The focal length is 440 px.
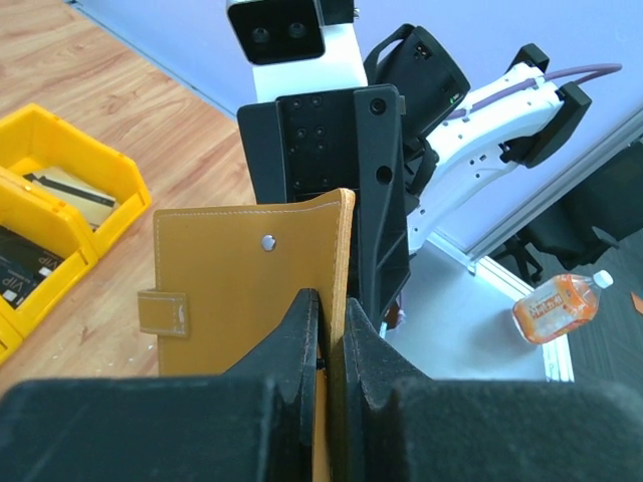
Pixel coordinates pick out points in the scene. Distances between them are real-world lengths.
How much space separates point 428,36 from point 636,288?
446.0cm

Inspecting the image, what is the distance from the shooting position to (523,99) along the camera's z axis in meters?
0.420

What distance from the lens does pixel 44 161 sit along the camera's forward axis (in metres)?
0.592

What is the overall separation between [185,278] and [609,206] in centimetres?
266.6

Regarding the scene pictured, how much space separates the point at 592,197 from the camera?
2.401 metres

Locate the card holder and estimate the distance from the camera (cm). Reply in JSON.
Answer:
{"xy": [234, 291], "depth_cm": 18.2}

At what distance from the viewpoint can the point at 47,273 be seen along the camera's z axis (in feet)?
1.638

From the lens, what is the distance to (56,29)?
77.1 cm

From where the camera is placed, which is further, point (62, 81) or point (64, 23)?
point (64, 23)

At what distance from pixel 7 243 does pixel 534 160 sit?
24.12 inches

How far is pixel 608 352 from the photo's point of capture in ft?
9.218

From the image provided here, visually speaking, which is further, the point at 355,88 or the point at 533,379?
the point at 533,379

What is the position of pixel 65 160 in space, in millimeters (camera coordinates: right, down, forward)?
(-340, -108, 585)

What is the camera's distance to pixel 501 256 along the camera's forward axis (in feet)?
8.606

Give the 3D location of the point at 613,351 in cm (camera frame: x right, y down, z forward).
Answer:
(198.9, 75.6, 285.3)

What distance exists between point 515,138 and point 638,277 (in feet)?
14.543

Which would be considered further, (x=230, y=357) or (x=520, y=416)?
(x=230, y=357)

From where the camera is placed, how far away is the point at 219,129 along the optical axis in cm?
82.7
